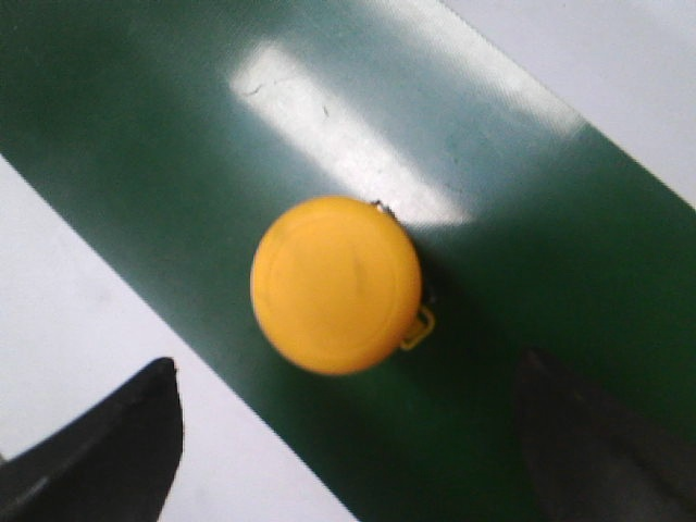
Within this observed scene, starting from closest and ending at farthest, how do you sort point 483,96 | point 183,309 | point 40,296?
point 483,96
point 183,309
point 40,296

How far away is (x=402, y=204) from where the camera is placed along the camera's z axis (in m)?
0.185

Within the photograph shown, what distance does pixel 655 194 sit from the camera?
6.71 inches

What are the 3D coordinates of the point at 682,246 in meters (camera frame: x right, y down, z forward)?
(0.106, -0.001, 0.169)

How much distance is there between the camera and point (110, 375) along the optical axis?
28.5 cm

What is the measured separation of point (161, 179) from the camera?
20.3 centimetres

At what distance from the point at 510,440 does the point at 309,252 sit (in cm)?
10.3

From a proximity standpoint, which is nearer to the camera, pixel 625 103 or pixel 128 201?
pixel 128 201

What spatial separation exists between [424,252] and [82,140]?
139mm

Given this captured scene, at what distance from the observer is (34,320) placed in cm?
29.4

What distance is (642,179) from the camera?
0.171 meters

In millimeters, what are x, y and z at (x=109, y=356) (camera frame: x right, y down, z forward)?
(-125, 57, 285)

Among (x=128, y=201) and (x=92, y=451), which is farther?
(x=128, y=201)

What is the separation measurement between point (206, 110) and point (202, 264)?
0.057m

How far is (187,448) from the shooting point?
27.6cm

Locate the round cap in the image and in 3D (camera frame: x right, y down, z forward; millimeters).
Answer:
(334, 284), at (-2, 9, 127)

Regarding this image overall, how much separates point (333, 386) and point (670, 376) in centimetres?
10.9

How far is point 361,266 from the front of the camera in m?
0.127
